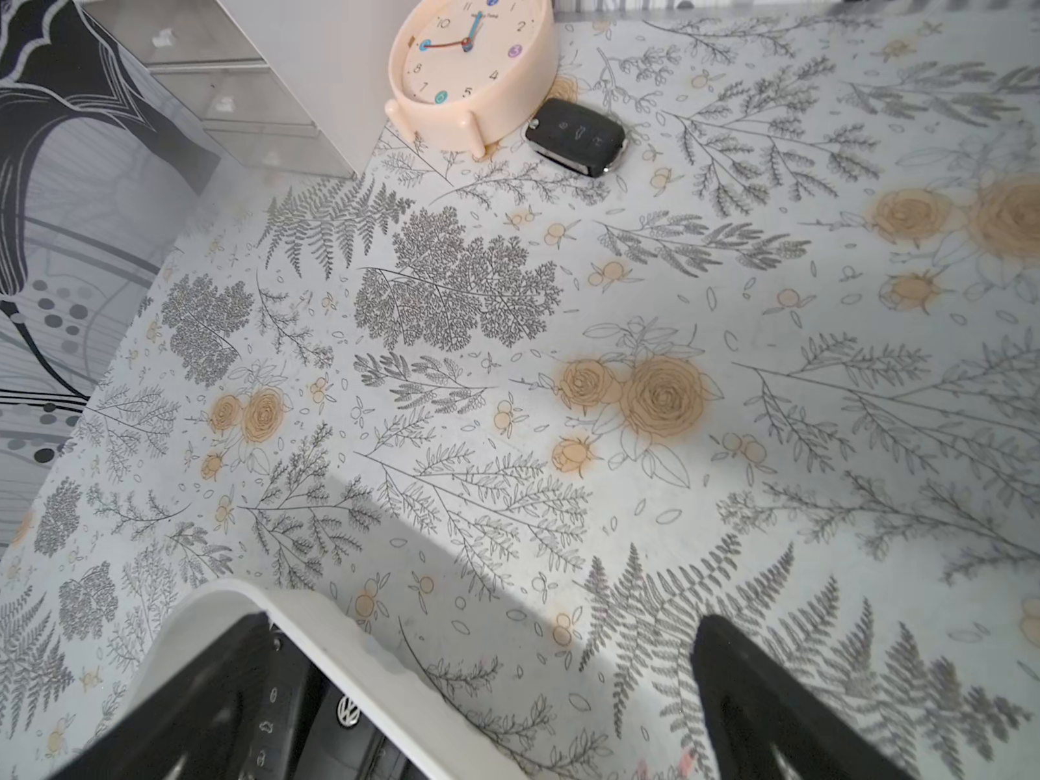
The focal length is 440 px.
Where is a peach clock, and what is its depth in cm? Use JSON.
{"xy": [472, 68], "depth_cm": 31.4}
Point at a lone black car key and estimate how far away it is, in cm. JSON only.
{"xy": [577, 135], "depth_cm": 27.8}
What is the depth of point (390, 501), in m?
0.274
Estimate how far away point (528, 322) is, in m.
0.273
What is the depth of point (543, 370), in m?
0.261
